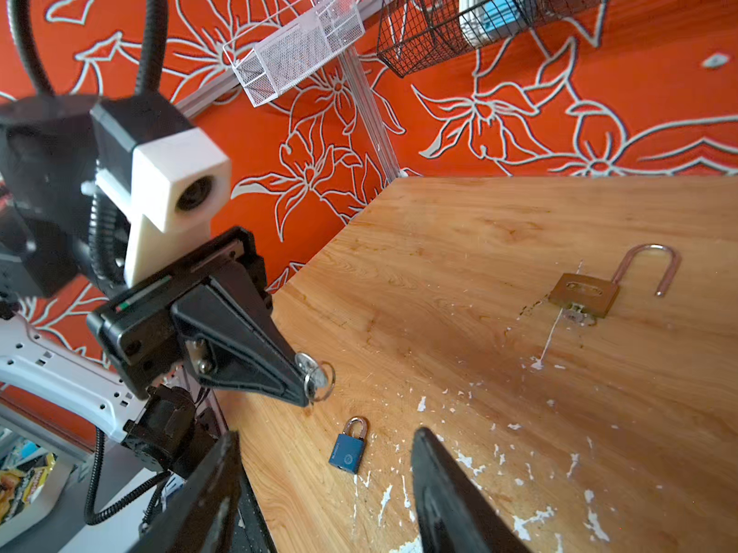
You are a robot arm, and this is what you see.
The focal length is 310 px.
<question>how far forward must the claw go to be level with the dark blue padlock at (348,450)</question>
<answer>It's 18.6 cm.</answer>
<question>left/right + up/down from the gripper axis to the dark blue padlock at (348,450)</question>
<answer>It's 2.9 cm right and 27.6 cm down.</answer>
